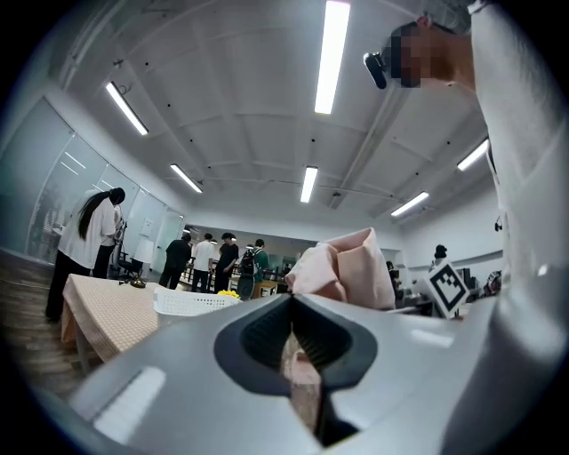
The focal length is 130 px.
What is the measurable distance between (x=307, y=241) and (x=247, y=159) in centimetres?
308.0

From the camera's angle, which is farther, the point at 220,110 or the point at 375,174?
the point at 375,174

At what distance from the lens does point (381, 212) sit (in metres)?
3.851

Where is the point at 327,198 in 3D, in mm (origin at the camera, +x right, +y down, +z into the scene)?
(1343, -926, 4253)

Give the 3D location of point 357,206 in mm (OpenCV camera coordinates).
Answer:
(2436, -690, 4257)

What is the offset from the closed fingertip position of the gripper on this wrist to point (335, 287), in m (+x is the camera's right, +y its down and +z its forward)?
(0.051, 0.021, 0.040)

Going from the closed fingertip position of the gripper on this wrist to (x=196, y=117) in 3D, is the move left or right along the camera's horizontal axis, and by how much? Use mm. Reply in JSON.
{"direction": "left", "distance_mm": 1923}

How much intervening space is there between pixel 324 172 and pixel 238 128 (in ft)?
7.486

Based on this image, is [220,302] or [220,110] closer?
[220,302]

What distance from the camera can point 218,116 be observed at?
6.863 ft

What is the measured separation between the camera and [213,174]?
3933mm

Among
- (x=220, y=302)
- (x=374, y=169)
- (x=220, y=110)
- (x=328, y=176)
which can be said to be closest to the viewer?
(x=220, y=302)

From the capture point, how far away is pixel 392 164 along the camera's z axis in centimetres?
238.5

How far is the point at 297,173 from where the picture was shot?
3381mm

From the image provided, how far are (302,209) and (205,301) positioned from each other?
162.89 inches

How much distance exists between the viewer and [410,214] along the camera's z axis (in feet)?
11.434

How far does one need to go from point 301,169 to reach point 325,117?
4.648 feet

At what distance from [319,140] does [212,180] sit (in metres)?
3.485

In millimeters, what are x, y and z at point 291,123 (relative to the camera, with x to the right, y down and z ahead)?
(84, -2005, 2208)

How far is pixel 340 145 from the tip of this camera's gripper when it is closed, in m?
3.076

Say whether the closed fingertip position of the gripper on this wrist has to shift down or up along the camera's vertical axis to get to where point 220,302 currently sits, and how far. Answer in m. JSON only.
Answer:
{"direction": "down", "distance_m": 0.315}

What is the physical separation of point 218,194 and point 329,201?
4.026 metres

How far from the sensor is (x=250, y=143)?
9.148ft

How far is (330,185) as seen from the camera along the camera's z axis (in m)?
3.606

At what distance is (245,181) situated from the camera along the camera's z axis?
13.568ft

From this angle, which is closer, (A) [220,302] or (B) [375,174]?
(A) [220,302]

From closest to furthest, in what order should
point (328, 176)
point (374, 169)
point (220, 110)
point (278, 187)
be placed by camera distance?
1. point (220, 110)
2. point (374, 169)
3. point (328, 176)
4. point (278, 187)
